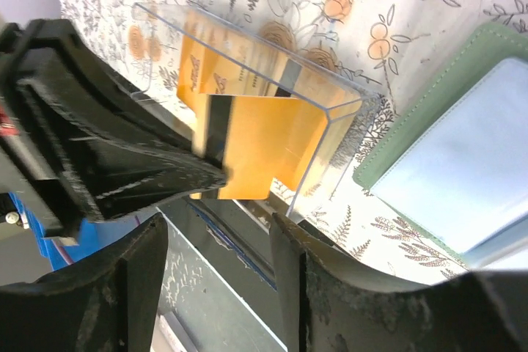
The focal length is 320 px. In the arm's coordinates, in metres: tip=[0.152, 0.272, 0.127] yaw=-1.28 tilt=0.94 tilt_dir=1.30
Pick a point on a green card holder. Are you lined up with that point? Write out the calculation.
Green card holder: pixel (496, 43)
Where the gripper would land if it went straight down: (350, 157)
Offset right in the picture ≈ 0.061 m
Offset up in the picture ≈ 0.075 m
Picture right, in the arm's axes = (cos(yaw), sin(yaw)) = (cos(-1.28), sin(-1.28)) = (0.287, -0.958)
Picture up, in the arm's axes = (-sin(yaw), cos(yaw)) = (0.958, 0.287)
Move = offset right × picture right + offset up × picture up = 0.061 × (0.287, -0.958) + 0.075 × (0.958, 0.287) = (0.089, -0.037) m
New position = tip + move = (0.152, 0.272) + (0.089, -0.037) = (0.241, 0.235) m
Distance to move = √(0.089² + (-0.037)²) = 0.096 m
Lined up (within 0.02 m)? 0.096 ≥ 0.02, so no
